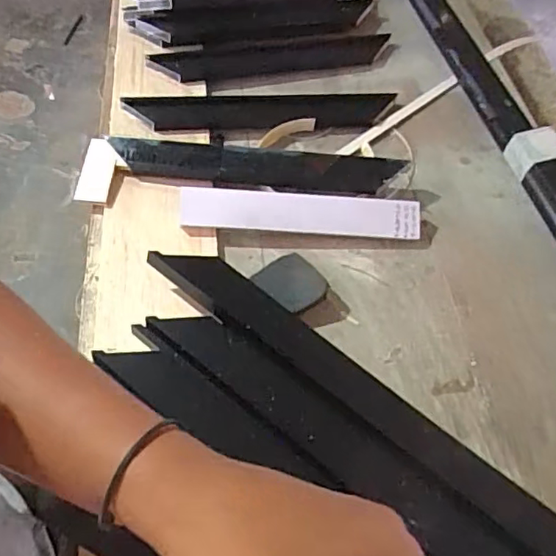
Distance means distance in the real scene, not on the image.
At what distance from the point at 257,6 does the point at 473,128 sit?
1.238 feet

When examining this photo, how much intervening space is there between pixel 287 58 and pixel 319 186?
0.897ft

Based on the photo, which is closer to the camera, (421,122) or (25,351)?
(25,351)

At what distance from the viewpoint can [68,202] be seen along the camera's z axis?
1635 millimetres

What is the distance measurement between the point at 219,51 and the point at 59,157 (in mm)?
1109

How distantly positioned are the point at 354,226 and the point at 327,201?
43mm

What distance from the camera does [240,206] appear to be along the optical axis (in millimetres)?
649

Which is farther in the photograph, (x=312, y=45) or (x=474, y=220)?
(x=312, y=45)

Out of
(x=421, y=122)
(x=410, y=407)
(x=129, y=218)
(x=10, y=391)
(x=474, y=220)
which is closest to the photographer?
(x=10, y=391)

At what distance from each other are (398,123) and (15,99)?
1.53 m

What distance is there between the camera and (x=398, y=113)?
2.631ft

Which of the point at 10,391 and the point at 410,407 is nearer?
the point at 10,391

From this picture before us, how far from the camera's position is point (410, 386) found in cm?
60.5

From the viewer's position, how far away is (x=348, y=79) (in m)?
0.84

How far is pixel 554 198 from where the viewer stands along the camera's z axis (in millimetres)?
710

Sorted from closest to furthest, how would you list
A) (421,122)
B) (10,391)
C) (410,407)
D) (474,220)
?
1. (10,391)
2. (410,407)
3. (474,220)
4. (421,122)

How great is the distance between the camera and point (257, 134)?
0.75 m

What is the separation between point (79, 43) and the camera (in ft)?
6.59

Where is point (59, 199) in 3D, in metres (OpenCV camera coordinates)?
(-0.646, -0.233, 1.632)

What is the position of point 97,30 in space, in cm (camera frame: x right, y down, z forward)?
(-67.7, -93.0, 199.9)

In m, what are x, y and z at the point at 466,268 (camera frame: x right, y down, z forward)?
(0.215, -0.016, 0.686)

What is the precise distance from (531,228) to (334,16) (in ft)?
1.48

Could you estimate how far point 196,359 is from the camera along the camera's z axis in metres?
0.55
